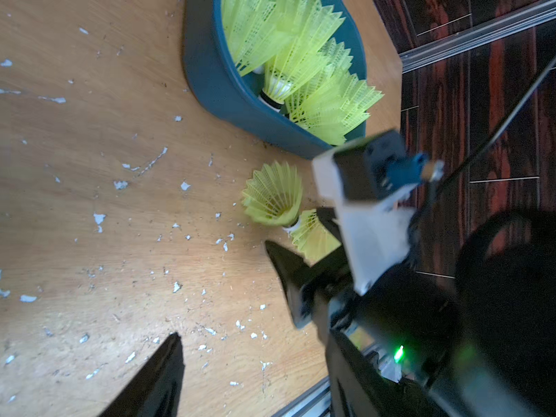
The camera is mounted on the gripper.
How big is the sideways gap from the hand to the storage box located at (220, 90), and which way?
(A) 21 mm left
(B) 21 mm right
A

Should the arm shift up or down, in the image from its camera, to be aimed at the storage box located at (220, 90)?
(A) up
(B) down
A

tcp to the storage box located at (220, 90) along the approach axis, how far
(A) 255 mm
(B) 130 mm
B

